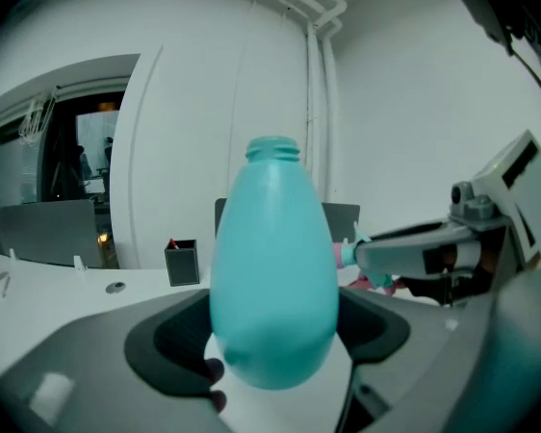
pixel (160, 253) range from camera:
57.8 cm
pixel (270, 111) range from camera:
73.8 cm
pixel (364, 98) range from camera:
72.2 cm
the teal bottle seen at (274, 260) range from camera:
4.5 cm
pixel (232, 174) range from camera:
70.1 cm
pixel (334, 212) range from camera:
68.4 cm
